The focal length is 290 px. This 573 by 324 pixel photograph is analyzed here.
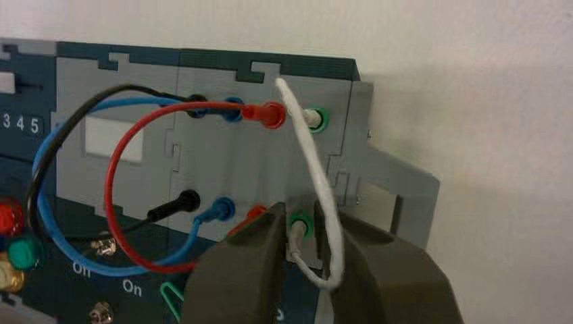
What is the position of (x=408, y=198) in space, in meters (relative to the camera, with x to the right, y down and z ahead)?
(0.059, 0.016, 0.134)

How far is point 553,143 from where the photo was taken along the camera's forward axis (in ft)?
0.60

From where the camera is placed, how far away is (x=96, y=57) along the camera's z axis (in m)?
0.18

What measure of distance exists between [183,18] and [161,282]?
216mm

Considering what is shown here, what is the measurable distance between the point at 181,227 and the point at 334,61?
0.13m

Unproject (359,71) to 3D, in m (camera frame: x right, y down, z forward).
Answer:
(0.058, -0.069, 0.215)

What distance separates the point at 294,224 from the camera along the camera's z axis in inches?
5.68

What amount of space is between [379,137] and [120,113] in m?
0.18

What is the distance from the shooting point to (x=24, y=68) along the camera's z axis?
0.20 m

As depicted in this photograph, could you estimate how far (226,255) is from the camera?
81 mm

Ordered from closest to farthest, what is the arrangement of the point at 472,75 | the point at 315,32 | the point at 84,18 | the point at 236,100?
the point at 236,100 < the point at 472,75 < the point at 315,32 < the point at 84,18

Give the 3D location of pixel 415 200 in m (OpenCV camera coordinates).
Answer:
(0.062, 0.017, 0.133)

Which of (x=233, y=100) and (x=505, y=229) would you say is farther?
(x=505, y=229)

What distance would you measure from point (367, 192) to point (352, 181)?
59 mm

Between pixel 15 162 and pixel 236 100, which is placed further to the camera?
pixel 15 162

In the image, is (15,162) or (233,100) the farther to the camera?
(15,162)

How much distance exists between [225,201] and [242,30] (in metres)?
0.15

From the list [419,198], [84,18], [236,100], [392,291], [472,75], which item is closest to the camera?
[392,291]

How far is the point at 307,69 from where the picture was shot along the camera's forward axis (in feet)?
0.47

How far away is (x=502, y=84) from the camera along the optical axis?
7.42 inches

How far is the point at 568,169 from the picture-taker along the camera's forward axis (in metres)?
0.18

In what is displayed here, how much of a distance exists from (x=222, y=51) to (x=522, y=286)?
9.91 inches

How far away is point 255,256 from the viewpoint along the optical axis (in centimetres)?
8.1
